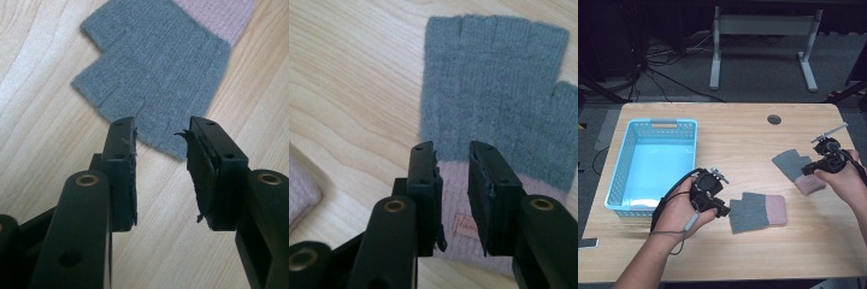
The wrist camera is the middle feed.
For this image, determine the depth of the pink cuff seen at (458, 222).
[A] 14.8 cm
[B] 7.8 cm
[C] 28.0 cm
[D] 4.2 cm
[A] 14.8 cm
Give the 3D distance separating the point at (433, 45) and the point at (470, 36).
2.4 cm.
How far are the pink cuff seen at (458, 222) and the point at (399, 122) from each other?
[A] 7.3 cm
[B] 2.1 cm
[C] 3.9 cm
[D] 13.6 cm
[A] 7.3 cm
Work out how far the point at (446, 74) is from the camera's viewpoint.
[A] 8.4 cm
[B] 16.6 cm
[B] 16.6 cm
